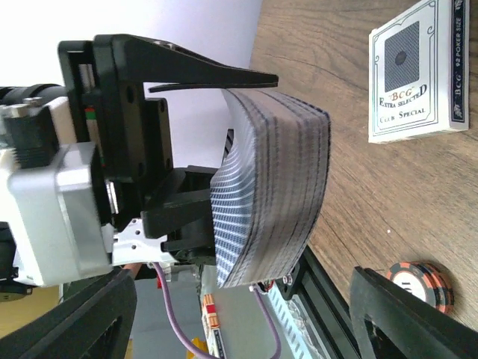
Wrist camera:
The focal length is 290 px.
Which way does the card box at pixel 414,70 have to go in the picture to reach the brown chip? Up or down? -> down
Assume the card box at pixel 414,70 stays where it is. Does the gripper need to move right to align with it? -> yes
Should the gripper translate right or left in the image frame to decrease separation from the brown chip? -> right
